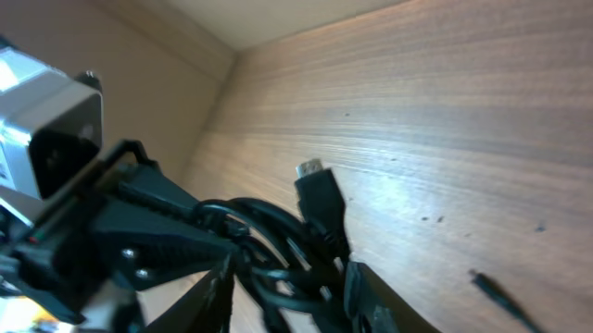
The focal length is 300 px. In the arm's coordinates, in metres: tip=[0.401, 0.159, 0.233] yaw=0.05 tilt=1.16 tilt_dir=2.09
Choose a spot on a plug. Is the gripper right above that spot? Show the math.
Plug: pixel (321, 203)
Going straight down, the gripper lands at: (345, 285)
Error right in the picture ≈ -0.008 m
Error up in the picture ≈ 0.034 m
Picture right, in the arm's axes = (cos(yaw), sin(yaw)) = (cos(0.05), sin(0.05)) = (0.999, 0.050)
Picture up, in the arm's axes = (-sin(yaw), cos(yaw)) = (-0.050, 0.999)
Move = error right * picture right + error up * picture up = -0.008 * (0.999, 0.050) + 0.034 * (-0.050, 0.999) = (-0.010, 0.034) m
Goal = tip + move = (0.401, 0.159) + (-0.010, 0.034) = (0.391, 0.193) m
Length of the move = sqrt((-0.010)^2 + 0.034^2) = 0.035 m
Lined up (within 0.02 m)? 0.035 >= 0.02, so no
